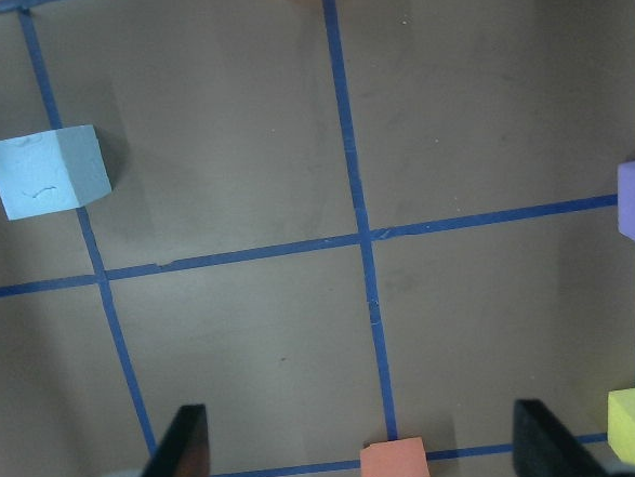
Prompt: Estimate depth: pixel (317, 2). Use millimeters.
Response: I'd estimate 382mm.

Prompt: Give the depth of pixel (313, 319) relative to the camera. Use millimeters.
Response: 464mm, roughly.

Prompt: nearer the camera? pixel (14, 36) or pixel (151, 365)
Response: Pixel (14, 36).

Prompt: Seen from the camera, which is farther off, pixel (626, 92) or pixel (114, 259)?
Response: Pixel (114, 259), by depth.

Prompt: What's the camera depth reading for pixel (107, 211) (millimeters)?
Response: Depth: 445mm.

